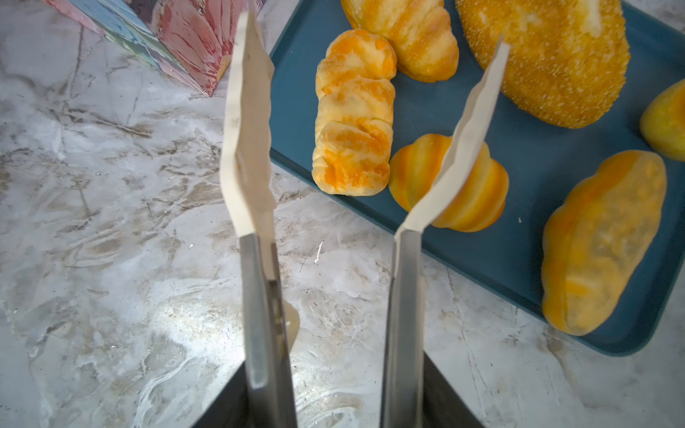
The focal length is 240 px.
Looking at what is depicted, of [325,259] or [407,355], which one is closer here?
[407,355]

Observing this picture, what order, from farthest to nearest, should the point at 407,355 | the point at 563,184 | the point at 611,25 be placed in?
the point at 563,184
the point at 611,25
the point at 407,355

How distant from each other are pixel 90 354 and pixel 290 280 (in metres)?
0.177

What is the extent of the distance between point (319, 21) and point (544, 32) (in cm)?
17.5

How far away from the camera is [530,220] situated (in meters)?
0.207

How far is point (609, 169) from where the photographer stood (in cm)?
17.4

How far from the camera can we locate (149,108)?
0.218 m

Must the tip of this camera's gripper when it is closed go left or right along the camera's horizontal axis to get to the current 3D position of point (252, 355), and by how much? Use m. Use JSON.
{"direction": "left", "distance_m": 0.021}

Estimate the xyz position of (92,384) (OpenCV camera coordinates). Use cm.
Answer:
(-20.4, 13.5, 20.0)

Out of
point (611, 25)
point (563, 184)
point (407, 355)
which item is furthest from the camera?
point (563, 184)

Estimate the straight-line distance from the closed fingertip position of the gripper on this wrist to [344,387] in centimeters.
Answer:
13.8

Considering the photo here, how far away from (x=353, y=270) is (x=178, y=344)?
0.159 metres

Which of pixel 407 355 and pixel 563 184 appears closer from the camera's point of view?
pixel 407 355

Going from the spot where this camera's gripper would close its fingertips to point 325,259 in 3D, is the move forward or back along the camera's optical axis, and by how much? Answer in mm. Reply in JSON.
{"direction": "forward", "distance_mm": 115}

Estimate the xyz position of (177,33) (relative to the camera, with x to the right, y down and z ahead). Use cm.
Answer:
(-11.0, -11.6, 16.6)

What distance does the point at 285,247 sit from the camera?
8.26 inches

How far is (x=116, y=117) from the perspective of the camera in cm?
21.7

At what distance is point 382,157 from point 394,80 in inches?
3.34

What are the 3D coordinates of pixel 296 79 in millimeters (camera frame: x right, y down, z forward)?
(-37, -112, 217)

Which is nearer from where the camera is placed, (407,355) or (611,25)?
(407,355)

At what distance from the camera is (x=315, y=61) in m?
0.217

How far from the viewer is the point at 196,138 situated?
0.711 ft

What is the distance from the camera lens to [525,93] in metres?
0.189

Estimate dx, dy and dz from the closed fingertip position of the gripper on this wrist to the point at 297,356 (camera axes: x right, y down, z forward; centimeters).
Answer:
(-3.3, 6.4, 10.8)

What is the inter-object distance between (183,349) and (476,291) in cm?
25.4

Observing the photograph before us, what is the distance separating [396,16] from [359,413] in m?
0.295

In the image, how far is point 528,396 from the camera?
0.202m
